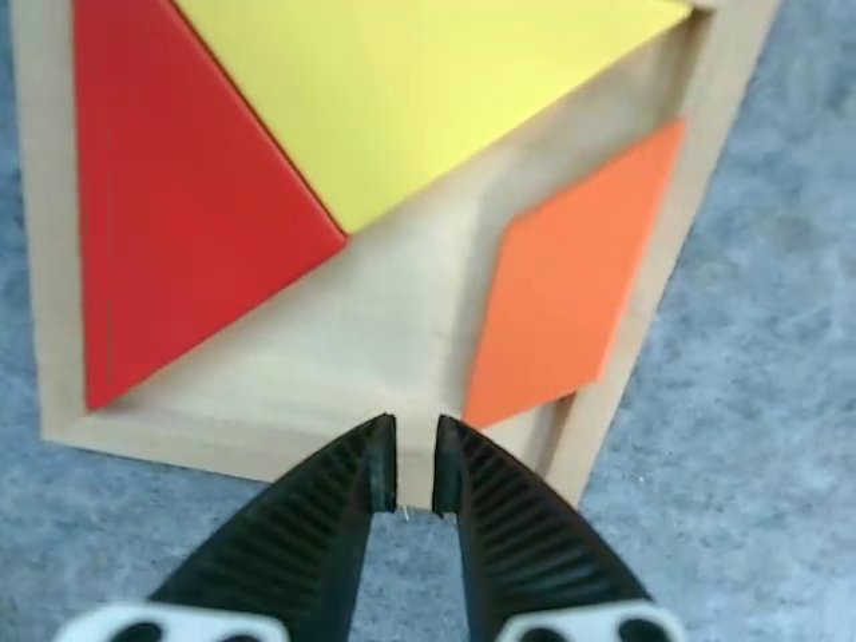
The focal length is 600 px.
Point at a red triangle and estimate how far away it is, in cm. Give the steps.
Location: (175, 216)
Opposite edges: (79, 204), (312, 194)
Size in the image = sqrt((312 - 79)^2 + (204 - 194)^2) = 233 px
True size: about 4.2 cm
Depth = focal length * true size / size in the image = 600 * 4.2 / 233 = 10.8 cm
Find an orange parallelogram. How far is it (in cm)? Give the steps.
Location: (569, 281)
Opposite edges: (501, 249), (632, 291)
Size in the image = sqrt((632 - 501)^2 + (291 - 249)^2) = 138 px
True size: about 2.7 cm
Depth = focal length * true size / size in the image = 600 * 2.7 / 138 = 11.7 cm
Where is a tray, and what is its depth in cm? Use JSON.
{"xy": [389, 336], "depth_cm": 12.9}
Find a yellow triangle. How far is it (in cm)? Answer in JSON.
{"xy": [416, 80], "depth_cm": 10.0}
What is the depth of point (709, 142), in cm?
10.6
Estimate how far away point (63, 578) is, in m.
0.161
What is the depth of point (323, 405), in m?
0.136
